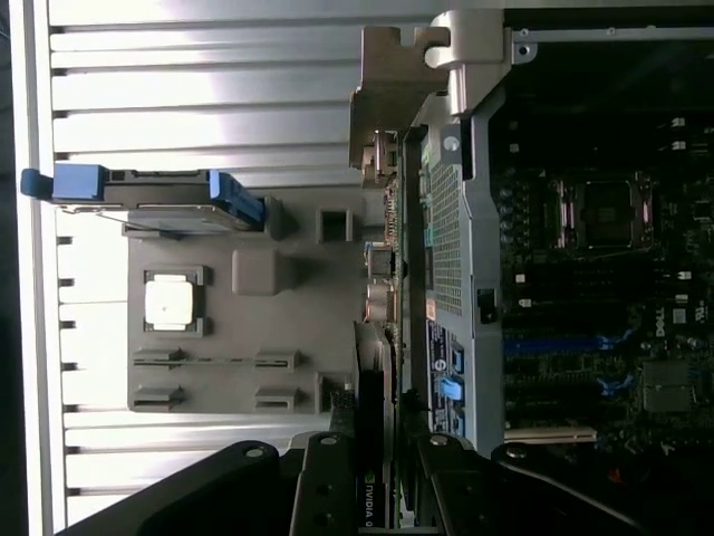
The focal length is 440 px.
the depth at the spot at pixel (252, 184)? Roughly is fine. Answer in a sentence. Looking through the camera, the spot at pixel (252, 184) is about 16 inches away.
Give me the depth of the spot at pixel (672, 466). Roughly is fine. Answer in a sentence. The spot at pixel (672, 466) appears at a camera distance of 15 inches.
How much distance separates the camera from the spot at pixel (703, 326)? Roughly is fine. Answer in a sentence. The spot at pixel (703, 326) sits 16 inches from the camera.
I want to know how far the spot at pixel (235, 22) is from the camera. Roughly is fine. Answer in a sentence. Seen from the camera, the spot at pixel (235, 22) lies at a depth of 16 inches.
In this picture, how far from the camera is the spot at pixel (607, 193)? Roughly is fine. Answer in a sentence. The z-distance from the camera to the spot at pixel (607, 193) is 16 inches.
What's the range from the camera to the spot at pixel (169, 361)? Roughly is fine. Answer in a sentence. The spot at pixel (169, 361) appears at a camera distance of 15 inches.
